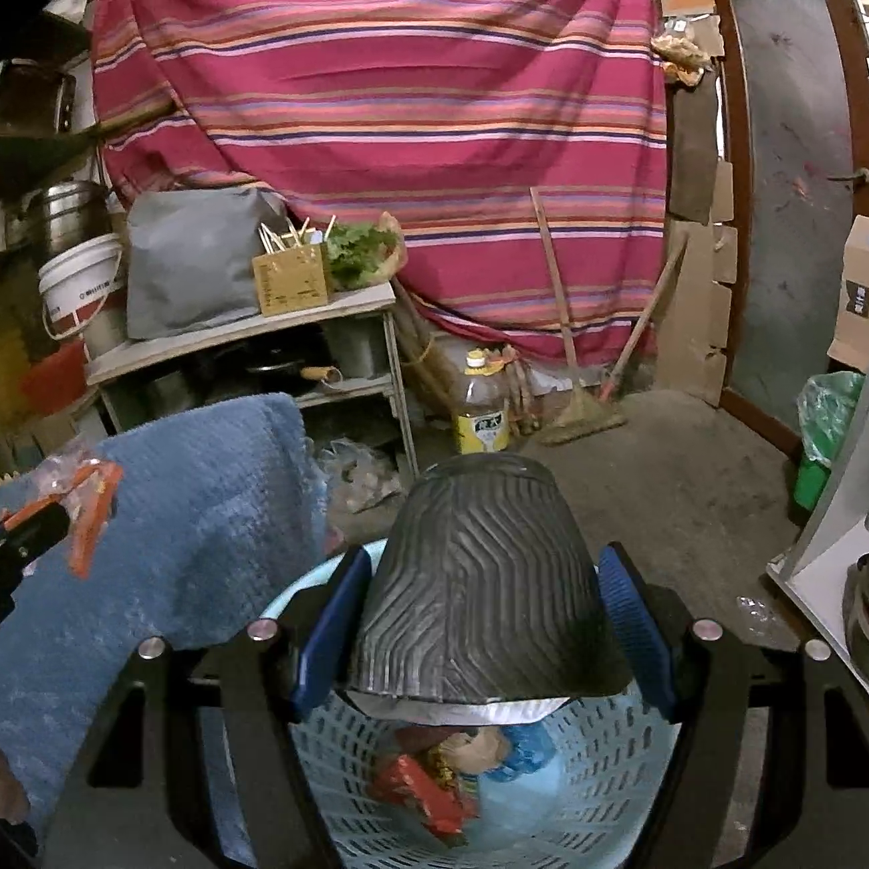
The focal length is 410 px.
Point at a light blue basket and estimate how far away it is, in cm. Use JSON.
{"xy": [613, 771], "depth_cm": 18.8}
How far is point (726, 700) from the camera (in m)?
0.05
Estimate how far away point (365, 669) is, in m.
0.07
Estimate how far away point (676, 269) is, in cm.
131.9
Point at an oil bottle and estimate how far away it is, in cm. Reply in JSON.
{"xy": [482, 430], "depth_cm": 110.8}
